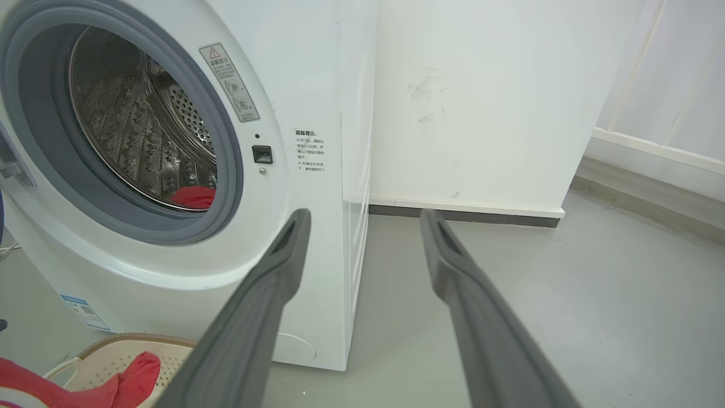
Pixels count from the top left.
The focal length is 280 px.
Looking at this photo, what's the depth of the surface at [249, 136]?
Approximately 0.328 metres.
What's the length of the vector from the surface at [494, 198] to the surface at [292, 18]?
That's roughly 0.899 metres.
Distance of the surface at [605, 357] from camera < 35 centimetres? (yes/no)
no
